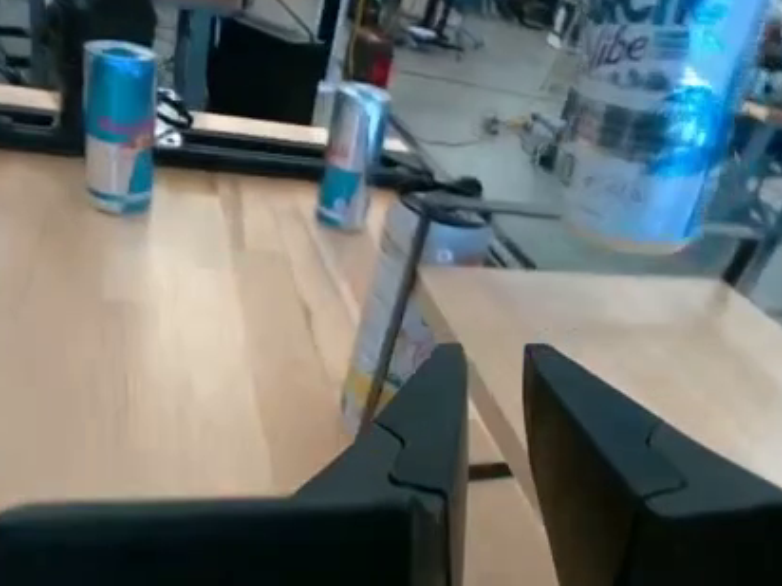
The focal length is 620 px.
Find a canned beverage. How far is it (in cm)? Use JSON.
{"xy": [361, 101], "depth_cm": 55.4}
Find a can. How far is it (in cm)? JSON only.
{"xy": [120, 63], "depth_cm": 46.9}
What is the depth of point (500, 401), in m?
0.209
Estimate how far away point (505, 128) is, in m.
4.381
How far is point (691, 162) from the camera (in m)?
0.201
